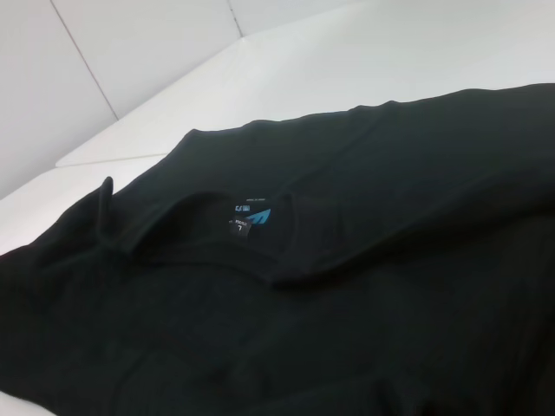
Q: The spot at pixel (427, 14) — depth?
A: 775 millimetres
Q: The spot at pixel (120, 26) vs the spot at pixel (466, 124): is the first one nearer the camera? Yes or no?
A: no
Q: Could you tell me how far apart the spot at pixel (427, 14) and the spot at pixel (120, 26) really are?
A: 588 millimetres
Q: Distance from camera: which is greater, the spot at pixel (148, 255) or the spot at pixel (120, 373)?
A: the spot at pixel (148, 255)
Q: How far off is the spot at pixel (154, 156) from whoever took this picture?
A: 688 millimetres
